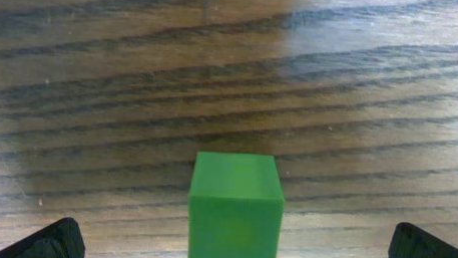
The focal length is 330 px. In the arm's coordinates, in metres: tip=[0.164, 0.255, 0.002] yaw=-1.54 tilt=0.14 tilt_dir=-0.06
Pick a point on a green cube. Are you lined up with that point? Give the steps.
Green cube: pixel (237, 199)
Going straight down, the gripper lands at: (234, 238)
Gap right in the image ≈ 0.000 m
Gap up in the image ≈ 0.018 m
Image right, in the arm's axes = (cos(yaw), sin(yaw)) = (cos(-1.54), sin(-1.54)) = (0.031, -1.000)
Image up, in the arm's axes = (-sin(yaw), cos(yaw)) = (1.000, 0.031)
Move = gap right * image right + gap up * image up = 0.000 * (0.031, -1.000) + 0.018 * (1.000, 0.031) = (0.018, 0.001) m
New position = tip + move = (0.164, 0.255) + (0.018, 0.001) = (0.182, 0.256) m
Distance to move = sqrt(0.018^2 + 0.001^2) = 0.018 m
Lined up (within 0.02 m)? 0.018 < 0.02, so yes
